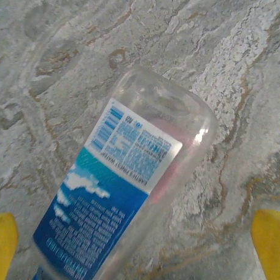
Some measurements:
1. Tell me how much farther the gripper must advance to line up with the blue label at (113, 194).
2.2 cm
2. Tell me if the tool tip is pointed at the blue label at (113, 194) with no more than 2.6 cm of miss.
yes
